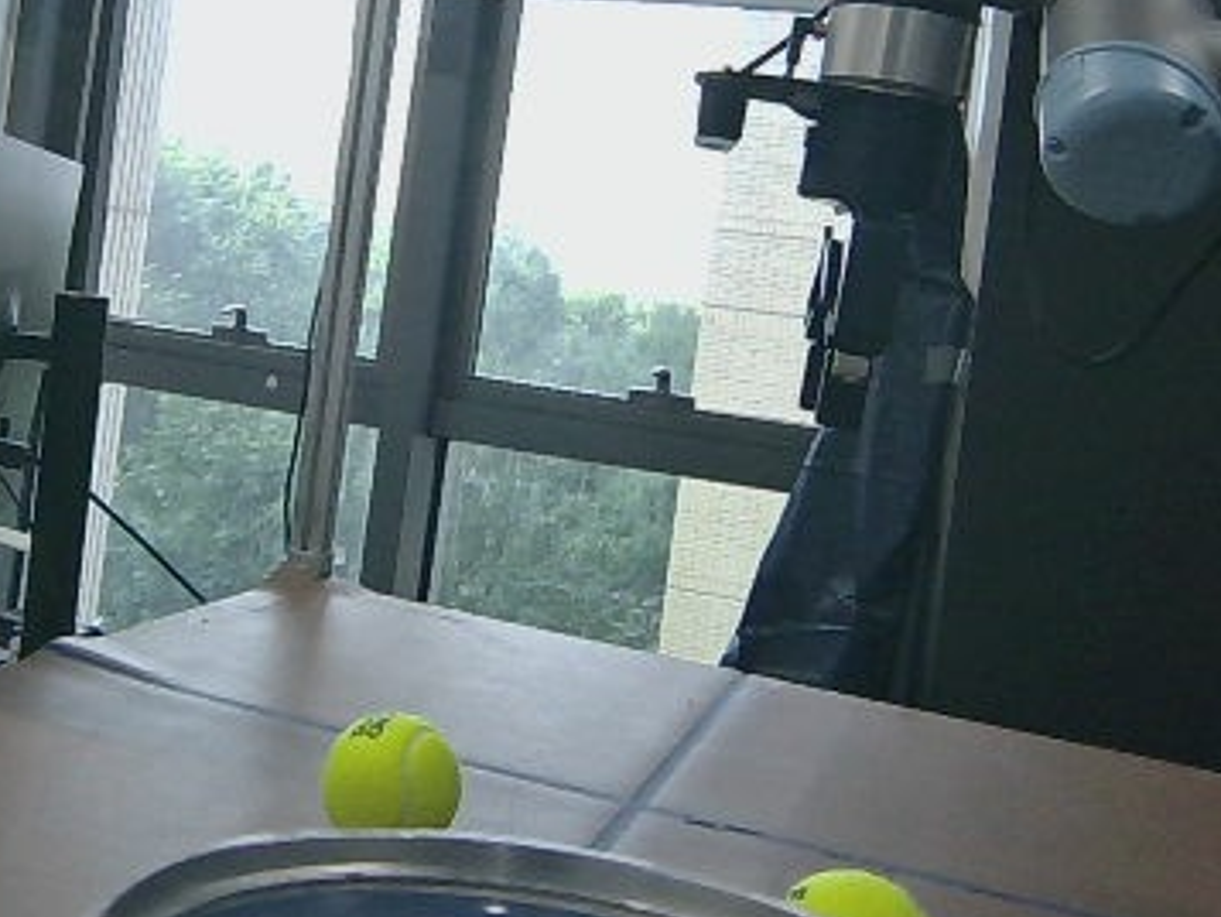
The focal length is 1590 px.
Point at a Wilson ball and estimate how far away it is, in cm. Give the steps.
Position in the image: (388, 771)
Opposite edges: (326, 769), (456, 769)
Apparent size = 456 - 326 = 130 px
Actual size ≈ 6.1 cm
Distance = focal length × actual size / apparent size = 1590 × 6.1 / 130 = 74.6 cm
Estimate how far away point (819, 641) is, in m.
2.306
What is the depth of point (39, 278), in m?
1.307
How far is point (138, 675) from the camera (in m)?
1.023
